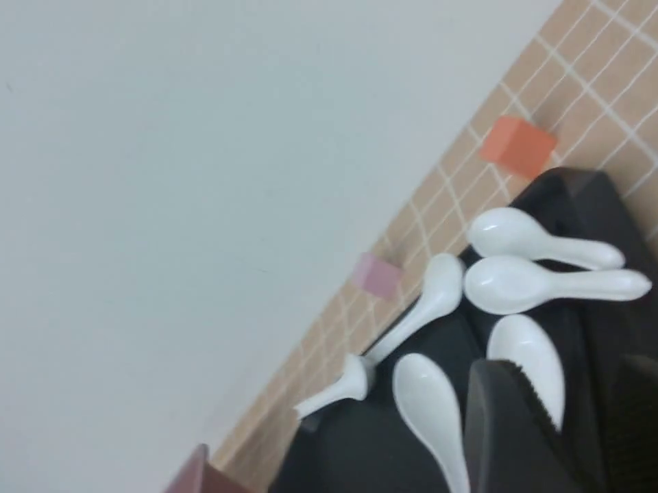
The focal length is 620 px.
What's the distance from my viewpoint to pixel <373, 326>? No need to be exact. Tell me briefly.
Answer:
The estimated depth of pixel <373, 326> from the camera is 611mm.
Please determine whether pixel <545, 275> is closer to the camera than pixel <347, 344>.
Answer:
yes
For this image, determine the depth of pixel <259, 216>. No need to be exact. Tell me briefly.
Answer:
The range from the camera to pixel <259, 216> is 656mm.
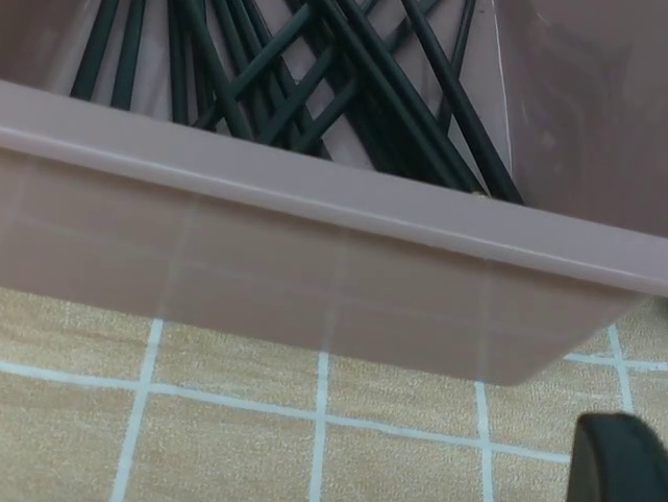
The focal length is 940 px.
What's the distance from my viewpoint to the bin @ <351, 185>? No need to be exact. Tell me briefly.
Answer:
The estimated depth of the bin @ <351, 185> from the camera is 184mm.
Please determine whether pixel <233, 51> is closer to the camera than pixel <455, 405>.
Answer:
no
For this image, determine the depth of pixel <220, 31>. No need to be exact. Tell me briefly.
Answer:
The range from the camera to pixel <220, 31> is 359mm.
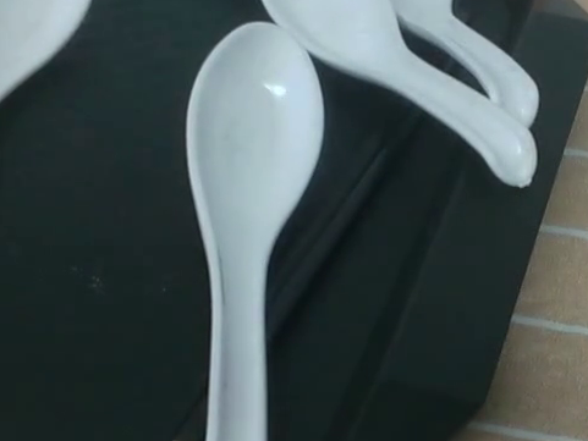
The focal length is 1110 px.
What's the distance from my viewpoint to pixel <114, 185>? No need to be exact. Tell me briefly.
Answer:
The estimated depth of pixel <114, 185> from the camera is 343mm.
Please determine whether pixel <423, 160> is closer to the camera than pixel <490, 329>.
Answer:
no
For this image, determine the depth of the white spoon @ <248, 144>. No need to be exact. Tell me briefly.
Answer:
The range from the camera to the white spoon @ <248, 144> is 326mm.
